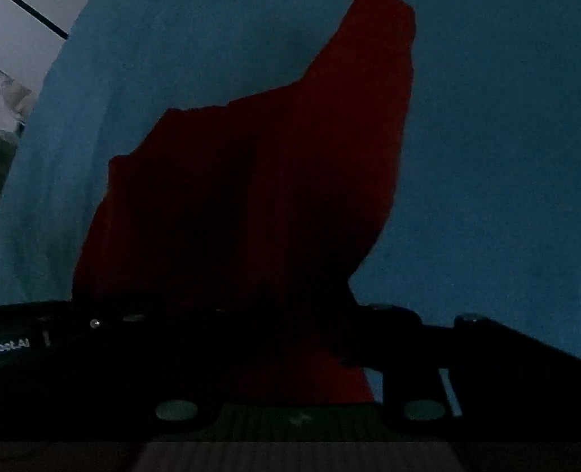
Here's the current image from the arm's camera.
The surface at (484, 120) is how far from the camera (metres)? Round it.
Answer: ~0.25 m
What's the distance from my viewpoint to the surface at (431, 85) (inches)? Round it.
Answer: ~11 in
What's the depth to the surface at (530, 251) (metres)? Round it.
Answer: ~0.21 m
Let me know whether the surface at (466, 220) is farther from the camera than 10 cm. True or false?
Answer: True
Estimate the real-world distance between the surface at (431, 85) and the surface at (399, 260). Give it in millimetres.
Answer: ~132 mm
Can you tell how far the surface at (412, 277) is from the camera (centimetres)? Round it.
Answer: ~23 cm
